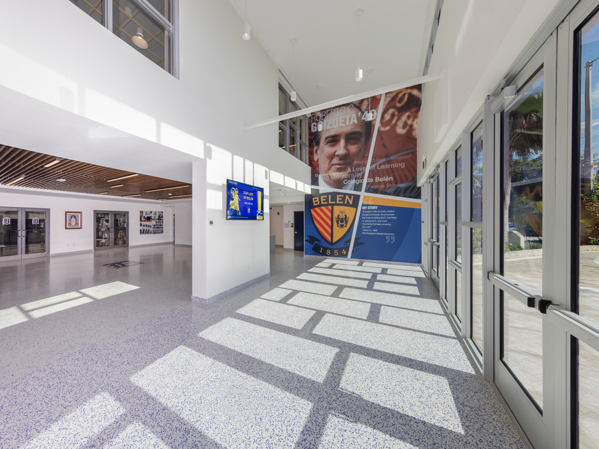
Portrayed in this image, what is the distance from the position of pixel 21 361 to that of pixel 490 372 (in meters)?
4.84

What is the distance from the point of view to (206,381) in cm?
217

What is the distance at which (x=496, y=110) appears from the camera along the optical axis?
1.99 m

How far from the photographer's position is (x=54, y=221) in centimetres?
1037

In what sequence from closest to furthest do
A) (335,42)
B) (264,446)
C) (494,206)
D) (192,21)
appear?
(264,446) → (494,206) → (192,21) → (335,42)

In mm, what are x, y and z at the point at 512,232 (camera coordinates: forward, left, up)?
(1862, -1738, -69)

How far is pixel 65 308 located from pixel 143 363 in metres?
2.88

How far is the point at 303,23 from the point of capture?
518 cm

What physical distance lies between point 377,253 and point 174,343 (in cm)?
694

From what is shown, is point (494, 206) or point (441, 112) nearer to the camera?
point (494, 206)

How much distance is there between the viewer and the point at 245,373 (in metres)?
2.29

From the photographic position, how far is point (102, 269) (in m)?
7.36

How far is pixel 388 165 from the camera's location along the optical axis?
798 centimetres

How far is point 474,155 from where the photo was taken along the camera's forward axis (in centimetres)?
270

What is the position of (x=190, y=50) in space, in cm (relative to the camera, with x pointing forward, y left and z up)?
(386, 183, 293)

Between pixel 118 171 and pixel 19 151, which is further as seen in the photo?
pixel 118 171

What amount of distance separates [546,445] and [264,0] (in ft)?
23.2

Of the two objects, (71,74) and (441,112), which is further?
(441,112)

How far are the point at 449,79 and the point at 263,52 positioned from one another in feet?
16.8

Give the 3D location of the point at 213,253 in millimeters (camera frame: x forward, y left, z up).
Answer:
(4305, 1609, -542)

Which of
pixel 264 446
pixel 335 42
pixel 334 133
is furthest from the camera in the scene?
pixel 334 133

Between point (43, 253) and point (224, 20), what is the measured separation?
12.3 m

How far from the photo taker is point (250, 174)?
5363 millimetres
